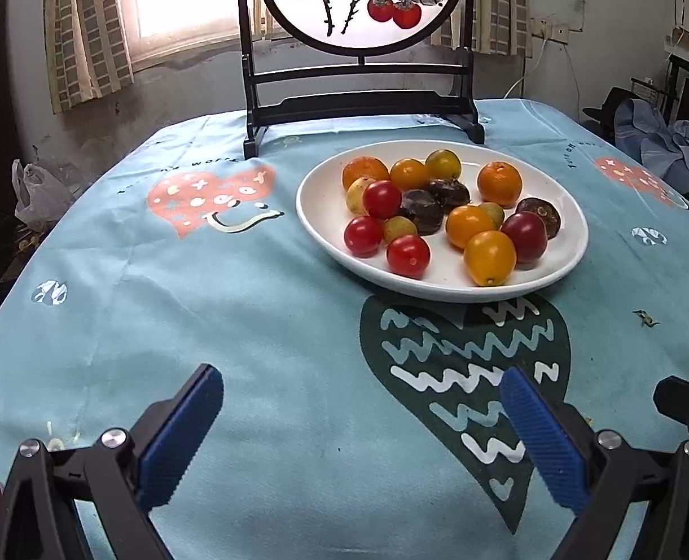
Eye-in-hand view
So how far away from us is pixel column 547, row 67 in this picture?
Pixel column 547, row 67 sits about 951 mm away.

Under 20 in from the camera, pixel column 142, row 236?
Yes.

